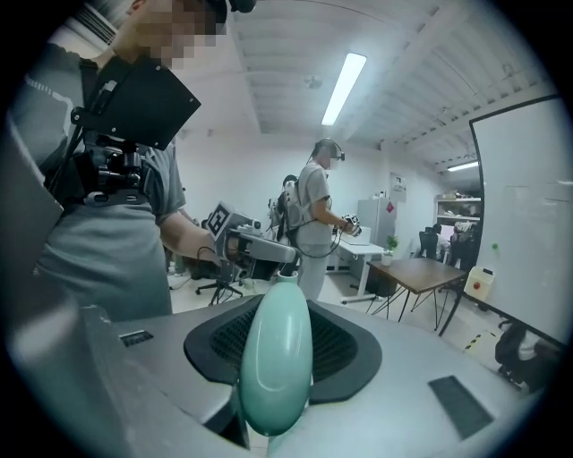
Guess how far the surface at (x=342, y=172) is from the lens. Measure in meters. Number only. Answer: 2.85
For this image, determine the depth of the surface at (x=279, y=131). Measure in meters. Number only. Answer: 2.79
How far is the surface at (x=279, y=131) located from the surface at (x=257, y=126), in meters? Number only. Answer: 0.56
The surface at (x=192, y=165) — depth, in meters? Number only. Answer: 2.81
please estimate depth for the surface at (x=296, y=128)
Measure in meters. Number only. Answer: 2.78
